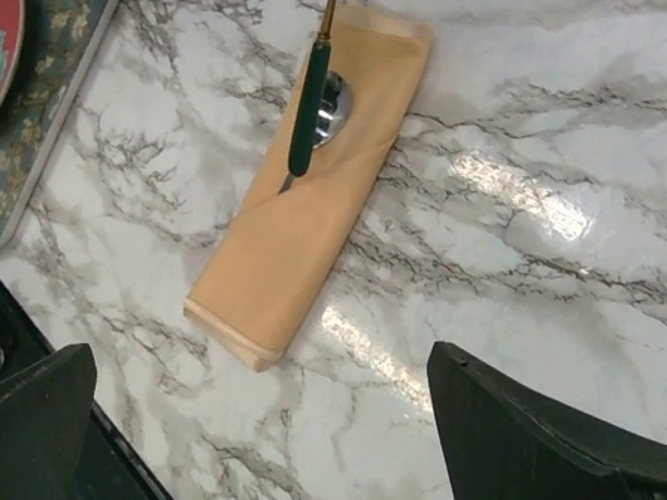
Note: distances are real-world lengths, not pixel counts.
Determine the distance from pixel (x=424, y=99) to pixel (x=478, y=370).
28.6 cm
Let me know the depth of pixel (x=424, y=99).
38.1 cm
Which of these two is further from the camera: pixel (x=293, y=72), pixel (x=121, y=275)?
pixel (x=121, y=275)
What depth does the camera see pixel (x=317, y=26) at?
42.7 cm
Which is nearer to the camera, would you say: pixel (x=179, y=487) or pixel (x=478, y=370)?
pixel (x=478, y=370)
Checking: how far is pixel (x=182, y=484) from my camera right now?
44.3 cm
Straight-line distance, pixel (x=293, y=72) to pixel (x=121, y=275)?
22.8 cm
